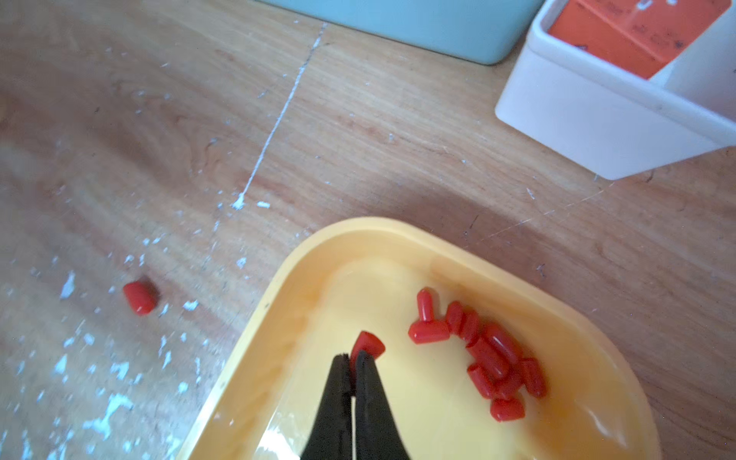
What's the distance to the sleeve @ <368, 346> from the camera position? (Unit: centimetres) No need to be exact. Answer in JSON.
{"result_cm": 9}
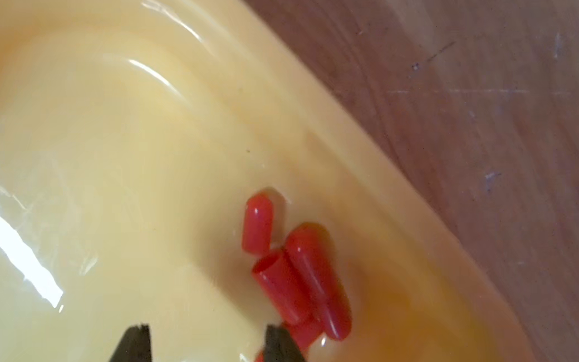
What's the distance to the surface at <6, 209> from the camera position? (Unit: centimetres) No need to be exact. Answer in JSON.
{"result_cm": 11}
